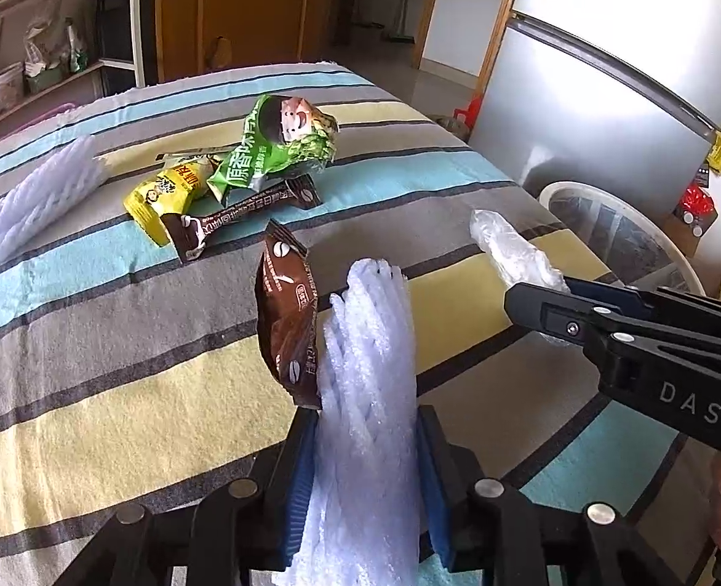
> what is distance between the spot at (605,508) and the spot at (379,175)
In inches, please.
8.6
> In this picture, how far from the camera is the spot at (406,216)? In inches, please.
8.3
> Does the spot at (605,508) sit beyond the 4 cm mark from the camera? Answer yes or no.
yes
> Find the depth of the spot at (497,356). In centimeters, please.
15.5
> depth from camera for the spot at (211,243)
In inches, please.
7.0
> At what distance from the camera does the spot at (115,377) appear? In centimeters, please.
12.3
